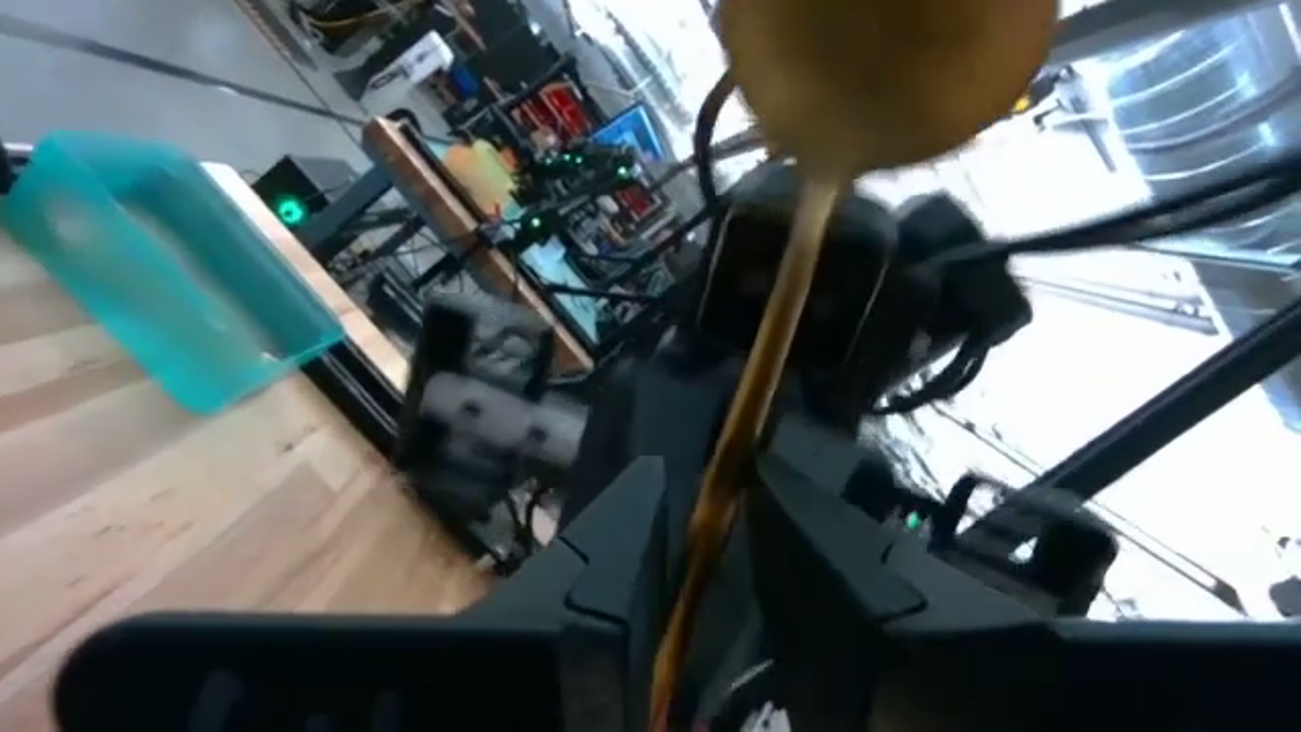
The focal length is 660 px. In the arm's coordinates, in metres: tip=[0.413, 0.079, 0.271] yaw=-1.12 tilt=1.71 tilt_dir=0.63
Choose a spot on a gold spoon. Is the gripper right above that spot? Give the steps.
Gold spoon: at (879, 80)
Going straight down, the gripper lands: below the picture
Error right in the picture: about -0.034 m
Error up in the picture: about -0.030 m (measured in the arm's xy plane; from this camera angle, the point appears above the landing spot)
Picture right, in the arm's axes = (cos(yaw), sin(yaw)) = (cos(-1.12), sin(-1.12)) = (0.436, -0.900)
Picture up, in the arm's axes = (-sin(yaw), cos(yaw)) = (0.900, 0.436)
Move = error right * picture right + error up * picture up = -0.034 * (0.436, -0.900) + (-0.030) * (0.900, 0.436) = (-0.042, 0.018) m
Goal = tip + move = (0.413, 0.079) + (-0.042, 0.018) = (0.371, 0.097) m
Length of the move = sqrt((-0.042)^2 + 0.018^2) = 0.046 m
Lined up (within 0.02 m)? 0.046 >= 0.02, so no
